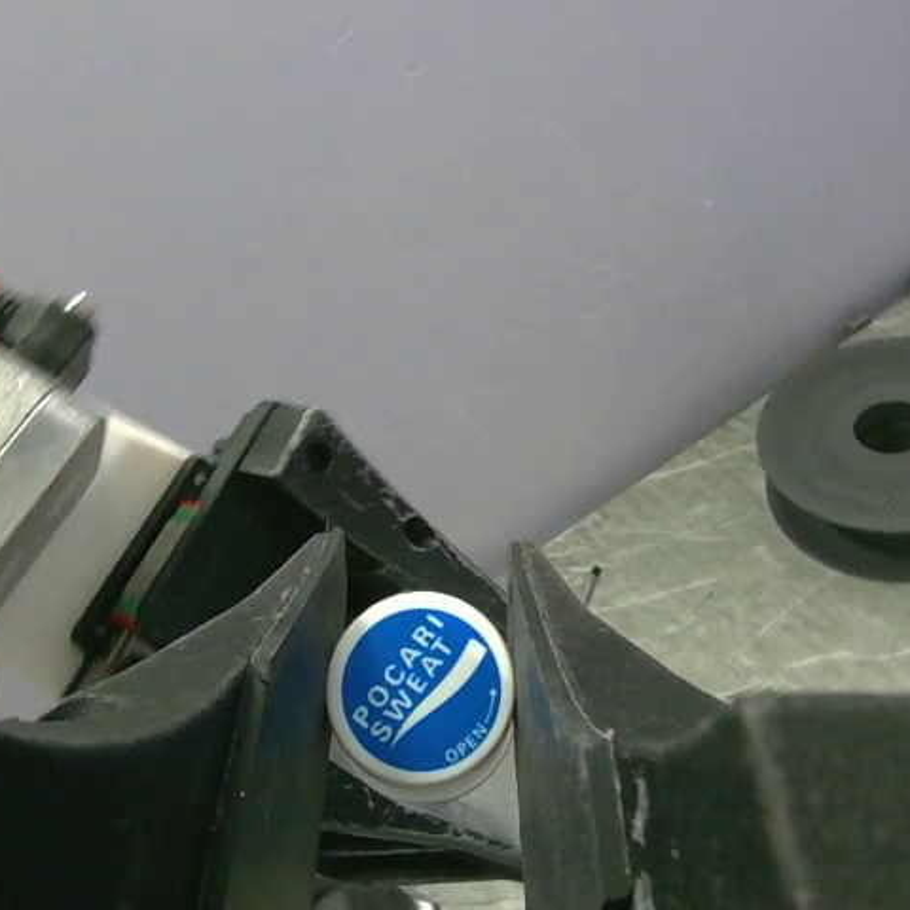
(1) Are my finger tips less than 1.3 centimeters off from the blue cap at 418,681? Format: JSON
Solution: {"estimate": false}
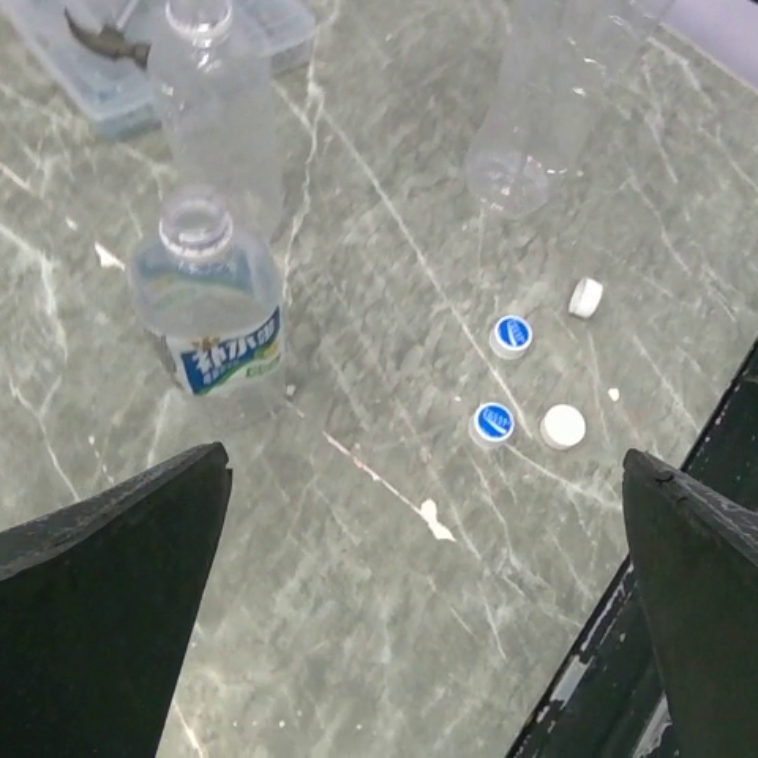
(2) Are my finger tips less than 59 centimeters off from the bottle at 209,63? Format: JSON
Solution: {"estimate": true}
